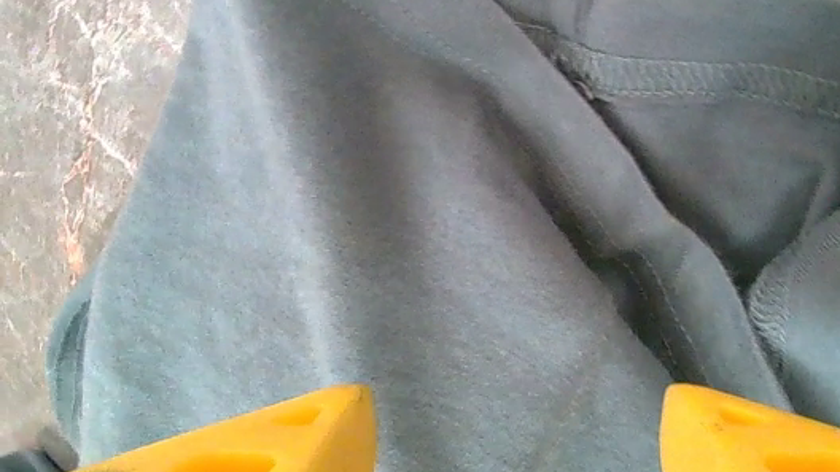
Up or down in the image to point at the cloth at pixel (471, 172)?
up
Along the tool's pointing axis, how far past the tip is the cloth? [m] Just the number.
0.044
I need to line up with the cloth. How far sideways? [m] Just the number. Use signs: + is left.
+0.009
